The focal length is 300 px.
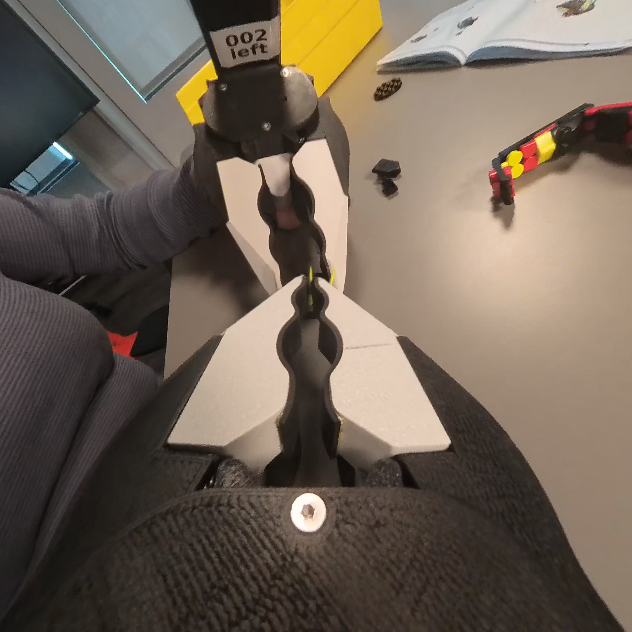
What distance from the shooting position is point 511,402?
12.5 centimetres

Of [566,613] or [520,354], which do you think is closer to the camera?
[566,613]

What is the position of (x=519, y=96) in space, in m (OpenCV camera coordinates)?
(0.152, -0.164, 0.218)

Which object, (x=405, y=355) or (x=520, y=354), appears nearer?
(x=405, y=355)

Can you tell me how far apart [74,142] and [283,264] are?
8.985 ft

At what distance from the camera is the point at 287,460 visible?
16.0 cm

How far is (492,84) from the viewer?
24.0cm

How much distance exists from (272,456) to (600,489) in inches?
4.36

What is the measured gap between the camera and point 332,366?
10.3 cm

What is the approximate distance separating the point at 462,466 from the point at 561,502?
7.5 cm

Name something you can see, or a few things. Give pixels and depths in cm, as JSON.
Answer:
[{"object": "yellow box", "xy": [340, 23], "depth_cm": 39.4}, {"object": "open instruction booklet", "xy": [512, 31], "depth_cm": 24.3}]

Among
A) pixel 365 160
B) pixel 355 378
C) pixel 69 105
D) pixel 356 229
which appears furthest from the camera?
pixel 69 105

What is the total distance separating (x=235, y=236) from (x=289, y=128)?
0.075 m

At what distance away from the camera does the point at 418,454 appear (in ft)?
0.211

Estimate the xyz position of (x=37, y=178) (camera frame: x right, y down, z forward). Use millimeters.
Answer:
(-2204, -1099, 2283)

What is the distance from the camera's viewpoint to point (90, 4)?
6.168 feet

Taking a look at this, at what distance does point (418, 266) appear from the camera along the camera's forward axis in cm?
18.3

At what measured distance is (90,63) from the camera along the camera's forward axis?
2018mm
